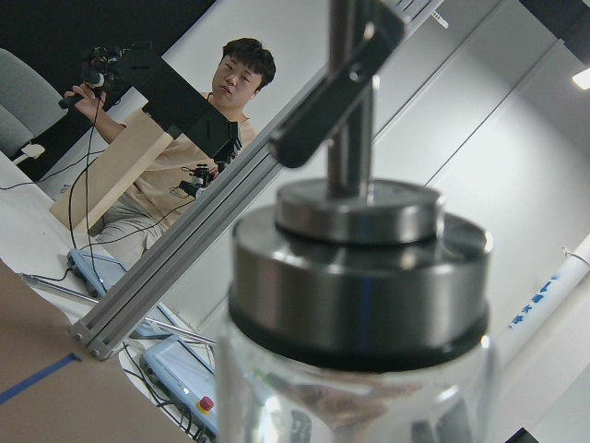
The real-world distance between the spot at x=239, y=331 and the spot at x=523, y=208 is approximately 111 inches.
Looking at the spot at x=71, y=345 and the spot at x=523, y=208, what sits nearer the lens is the spot at x=71, y=345.
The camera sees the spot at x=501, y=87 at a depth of 104 inches.
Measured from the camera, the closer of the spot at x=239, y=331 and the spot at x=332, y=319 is the spot at x=332, y=319.
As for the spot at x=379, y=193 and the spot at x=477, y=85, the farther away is the spot at x=477, y=85.
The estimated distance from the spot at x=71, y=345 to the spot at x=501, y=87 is 109 inches.
